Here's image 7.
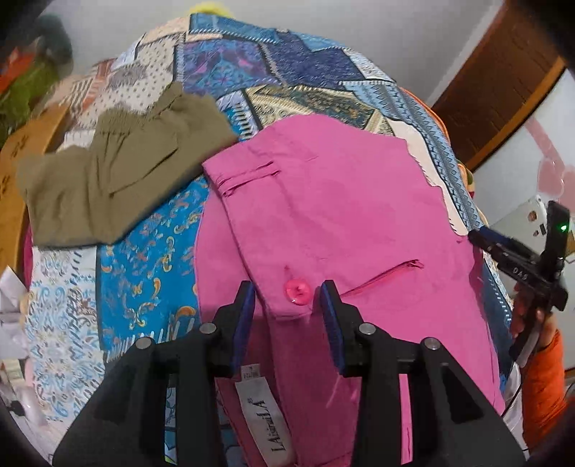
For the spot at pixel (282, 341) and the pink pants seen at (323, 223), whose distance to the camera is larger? The pink pants seen at (323, 223)
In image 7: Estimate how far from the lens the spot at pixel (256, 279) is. 11.6cm
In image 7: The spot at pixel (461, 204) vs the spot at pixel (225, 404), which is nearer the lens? The spot at pixel (225, 404)
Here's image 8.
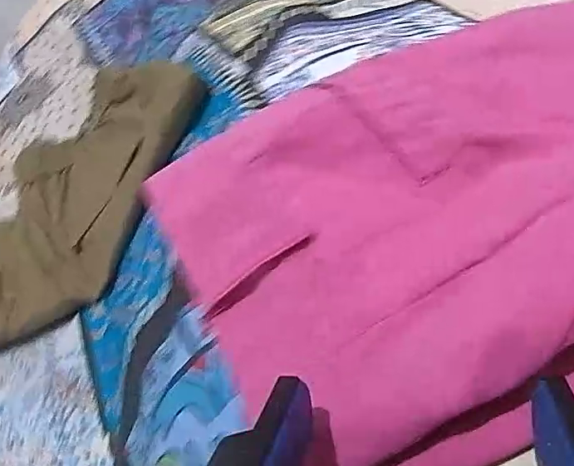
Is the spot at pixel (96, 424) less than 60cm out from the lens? Yes
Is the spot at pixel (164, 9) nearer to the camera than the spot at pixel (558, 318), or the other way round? The spot at pixel (558, 318)
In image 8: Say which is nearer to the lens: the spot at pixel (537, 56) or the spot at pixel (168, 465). The spot at pixel (168, 465)
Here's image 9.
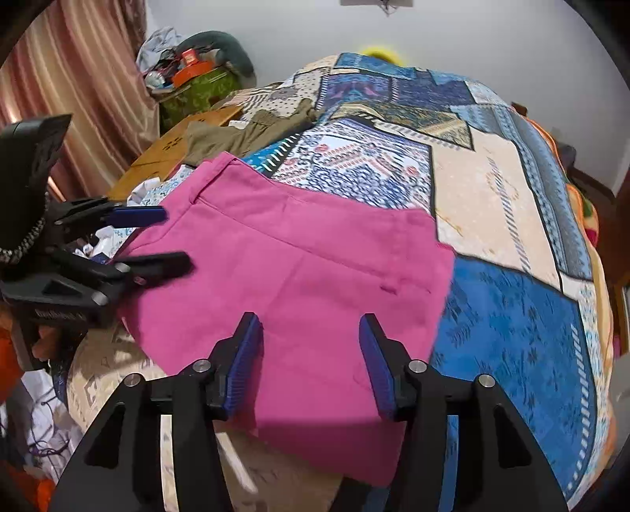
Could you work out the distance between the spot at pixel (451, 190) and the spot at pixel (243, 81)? 183.6cm
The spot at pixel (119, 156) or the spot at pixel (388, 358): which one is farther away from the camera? The spot at pixel (119, 156)
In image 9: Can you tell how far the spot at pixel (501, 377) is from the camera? 11.3cm
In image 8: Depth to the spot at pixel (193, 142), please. 36.8cm
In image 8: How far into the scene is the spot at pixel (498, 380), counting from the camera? 11.9cm
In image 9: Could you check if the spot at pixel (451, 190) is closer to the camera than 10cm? No
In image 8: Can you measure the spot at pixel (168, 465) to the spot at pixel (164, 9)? 57.5cm
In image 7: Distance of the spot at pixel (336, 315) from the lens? 8.2cm
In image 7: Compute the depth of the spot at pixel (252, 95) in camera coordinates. 25.0cm
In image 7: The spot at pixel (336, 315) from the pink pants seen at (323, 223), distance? 7.8cm
